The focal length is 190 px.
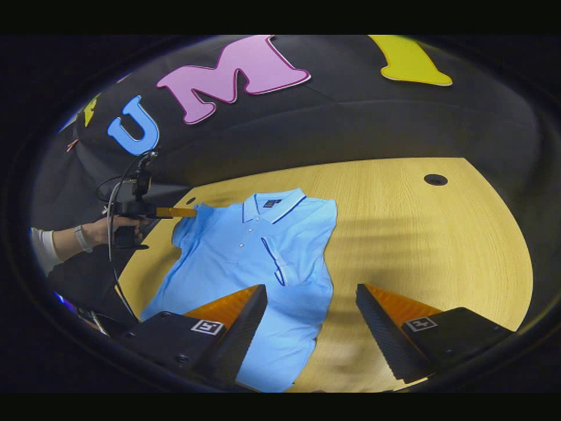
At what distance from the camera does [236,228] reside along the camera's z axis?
473 mm

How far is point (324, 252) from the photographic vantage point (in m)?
0.323

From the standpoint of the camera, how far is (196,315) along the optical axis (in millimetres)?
88

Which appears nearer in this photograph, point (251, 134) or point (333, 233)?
point (333, 233)

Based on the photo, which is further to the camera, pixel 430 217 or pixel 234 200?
pixel 234 200

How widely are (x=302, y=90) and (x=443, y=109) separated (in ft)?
1.253

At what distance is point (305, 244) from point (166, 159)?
27.98 inches

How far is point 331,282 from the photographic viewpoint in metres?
0.268

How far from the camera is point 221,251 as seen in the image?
42.9cm

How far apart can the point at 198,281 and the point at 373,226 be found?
40.7 cm

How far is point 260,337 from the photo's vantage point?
9.05 inches

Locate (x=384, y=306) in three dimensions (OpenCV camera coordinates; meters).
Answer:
(0.063, 0.069, 0.090)

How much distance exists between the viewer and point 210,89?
0.387m

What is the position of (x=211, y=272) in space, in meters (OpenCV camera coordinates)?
(-0.161, 0.158, 0.387)

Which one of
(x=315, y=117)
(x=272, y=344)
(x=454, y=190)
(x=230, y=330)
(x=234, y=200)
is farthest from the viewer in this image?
(x=234, y=200)

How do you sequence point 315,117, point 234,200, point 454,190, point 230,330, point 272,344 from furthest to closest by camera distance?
point 234,200, point 315,117, point 454,190, point 272,344, point 230,330

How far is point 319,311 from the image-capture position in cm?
23.4

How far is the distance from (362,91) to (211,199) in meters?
0.668

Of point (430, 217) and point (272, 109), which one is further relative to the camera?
point (272, 109)

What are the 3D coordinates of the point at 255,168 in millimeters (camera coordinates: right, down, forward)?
(-101, -182, 700)

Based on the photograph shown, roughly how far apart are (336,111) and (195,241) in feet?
1.863

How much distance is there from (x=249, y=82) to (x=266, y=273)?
507 mm

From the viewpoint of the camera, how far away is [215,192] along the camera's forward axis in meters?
0.766
